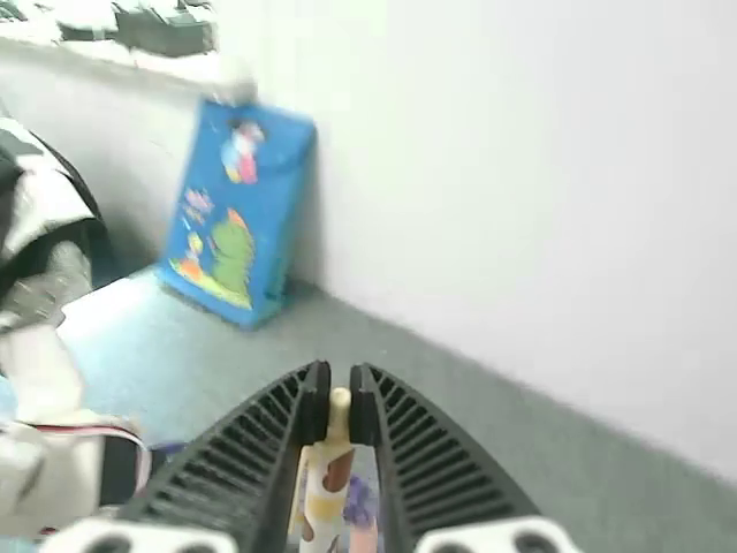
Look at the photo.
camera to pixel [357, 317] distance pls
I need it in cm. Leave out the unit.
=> 69
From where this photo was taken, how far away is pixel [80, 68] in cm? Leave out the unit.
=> 89
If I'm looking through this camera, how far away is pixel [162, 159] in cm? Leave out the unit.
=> 87
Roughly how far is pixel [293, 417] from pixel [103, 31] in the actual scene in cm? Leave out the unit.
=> 93
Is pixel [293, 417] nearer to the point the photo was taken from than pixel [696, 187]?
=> Yep
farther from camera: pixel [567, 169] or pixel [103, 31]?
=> pixel [103, 31]
